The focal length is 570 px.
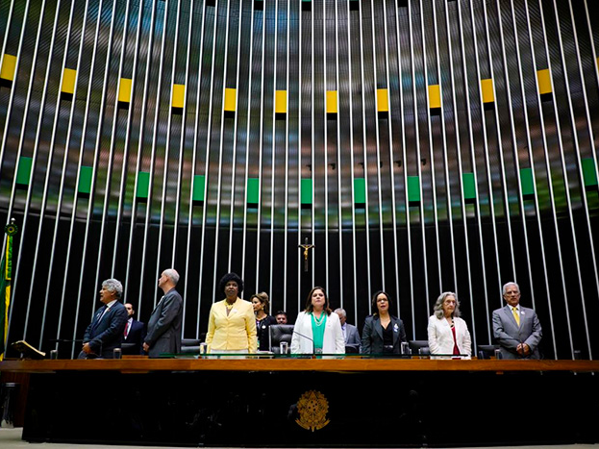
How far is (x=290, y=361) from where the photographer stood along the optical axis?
14.1 feet

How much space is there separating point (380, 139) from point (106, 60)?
17.7ft

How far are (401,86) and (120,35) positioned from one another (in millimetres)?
5479

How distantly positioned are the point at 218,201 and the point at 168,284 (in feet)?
17.8

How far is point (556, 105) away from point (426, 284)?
3.98 m

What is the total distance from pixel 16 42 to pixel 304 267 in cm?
649

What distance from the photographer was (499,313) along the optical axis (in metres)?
5.87

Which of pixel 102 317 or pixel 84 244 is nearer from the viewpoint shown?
pixel 102 317

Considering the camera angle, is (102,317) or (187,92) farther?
(187,92)

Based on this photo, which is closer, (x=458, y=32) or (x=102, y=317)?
(x=102, y=317)

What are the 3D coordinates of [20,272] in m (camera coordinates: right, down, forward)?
(-4.61, 0.80, 9.54)

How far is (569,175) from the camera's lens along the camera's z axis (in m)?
9.99

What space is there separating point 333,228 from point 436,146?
2.54 meters

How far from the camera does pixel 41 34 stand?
10.4m

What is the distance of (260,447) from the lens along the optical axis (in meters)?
4.43

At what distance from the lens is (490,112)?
1077cm

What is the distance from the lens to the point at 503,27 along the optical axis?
35.5 ft

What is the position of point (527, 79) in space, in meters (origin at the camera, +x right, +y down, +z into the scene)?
(4.20, -2.68, 10.52)

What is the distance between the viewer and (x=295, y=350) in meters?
5.14

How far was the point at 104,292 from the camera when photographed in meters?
5.39

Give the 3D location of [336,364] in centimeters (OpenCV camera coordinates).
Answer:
(27, 105, 429)
